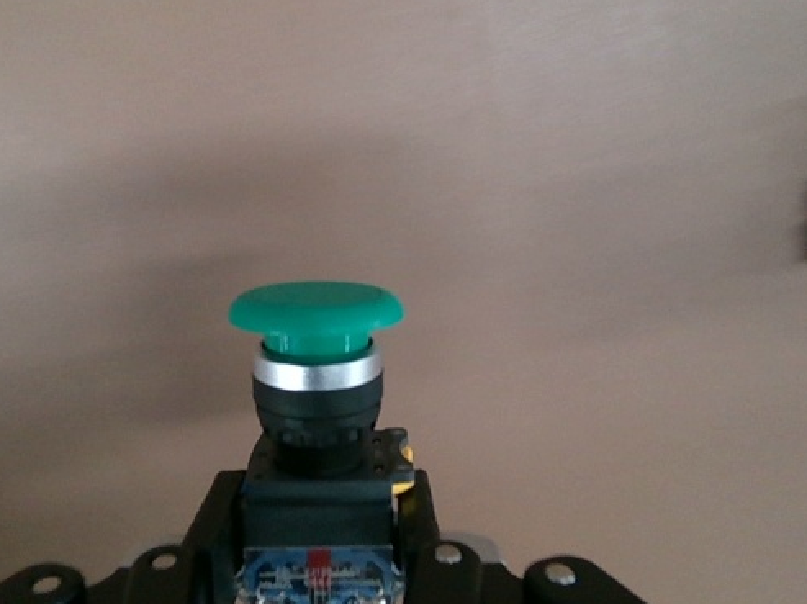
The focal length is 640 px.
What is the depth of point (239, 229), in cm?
30.5
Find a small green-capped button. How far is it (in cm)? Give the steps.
Pixel: (313, 323)
Endpoints: (231, 323), (396, 323)
Size in the image = 396 − 231 = 165 px
Physical size ≈ 3.7 cm
Distance from the camera = focal length × physical size / size in the image = 640 × 3.7 / 165 = 14.4 cm
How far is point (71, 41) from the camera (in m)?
0.284
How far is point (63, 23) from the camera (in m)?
0.282
